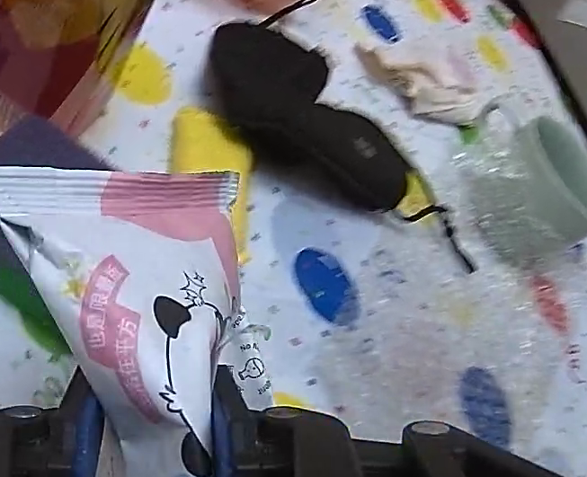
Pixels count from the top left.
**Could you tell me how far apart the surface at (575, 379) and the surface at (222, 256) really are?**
Approximately 367mm

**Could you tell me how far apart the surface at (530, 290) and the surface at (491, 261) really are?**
Approximately 40mm

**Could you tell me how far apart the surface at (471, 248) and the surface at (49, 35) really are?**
Approximately 302mm

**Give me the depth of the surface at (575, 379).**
Approximately 435mm

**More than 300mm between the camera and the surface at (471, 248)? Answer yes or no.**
Yes

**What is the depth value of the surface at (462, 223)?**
Approximately 447mm

